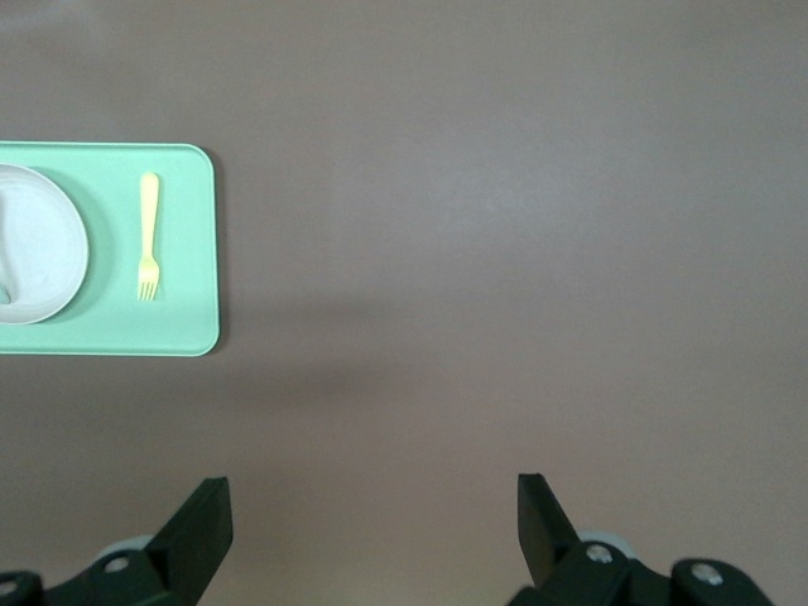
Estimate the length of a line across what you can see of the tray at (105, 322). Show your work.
True size ≈ 26.4 cm
Opposite edges: (109, 144), (109, 354)
Apparent size = 354 − 144 = 210 px
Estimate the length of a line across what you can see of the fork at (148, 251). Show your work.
True size ≈ 15.7 cm
Opposite edges: (148, 173), (148, 299)
Apparent size = 299 − 173 = 126 px
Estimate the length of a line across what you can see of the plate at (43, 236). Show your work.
True size ≈ 17.7 cm
Opposite edges: (44, 176), (44, 318)
Apparent size = 318 − 176 = 142 px
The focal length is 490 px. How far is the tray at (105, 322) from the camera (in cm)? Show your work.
Depth = focal length × true size ÷ apparent size = 490 × 26.4 ÷ 210 = 61.6 cm
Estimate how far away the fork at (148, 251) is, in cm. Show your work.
Depth = focal length × true size ÷ apparent size = 490 × 15.7 ÷ 126 = 61.1 cm
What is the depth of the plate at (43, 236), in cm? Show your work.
Depth = focal length × true size ÷ apparent size = 490 × 17.7 ÷ 142 = 61.1 cm
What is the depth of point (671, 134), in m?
0.593
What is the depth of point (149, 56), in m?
0.585
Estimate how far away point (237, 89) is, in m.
0.589
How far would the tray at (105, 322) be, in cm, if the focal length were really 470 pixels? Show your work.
Depth = focal length × true size ÷ apparent size = 470 × 26.4 ÷ 210 = 59.1 cm
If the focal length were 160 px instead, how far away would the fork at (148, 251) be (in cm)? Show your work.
Depth = focal length × true size ÷ apparent size = 160 × 15.7 ÷ 126 = 19.9 cm
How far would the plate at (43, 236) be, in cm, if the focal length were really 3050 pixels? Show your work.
Depth = focal length × true size ÷ apparent size = 3050 × 17.7 ÷ 142 = 380.2 cm
